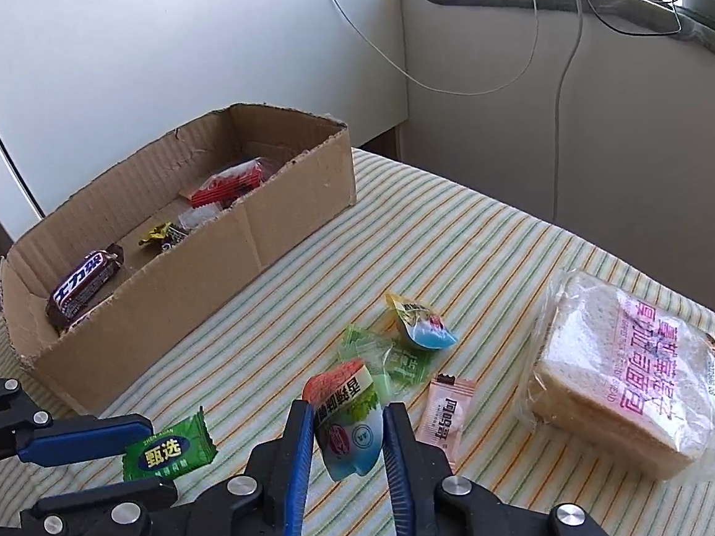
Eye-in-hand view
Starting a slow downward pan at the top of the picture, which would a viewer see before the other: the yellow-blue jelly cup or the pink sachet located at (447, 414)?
the yellow-blue jelly cup
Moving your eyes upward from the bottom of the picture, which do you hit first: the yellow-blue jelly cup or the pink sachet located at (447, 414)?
the pink sachet
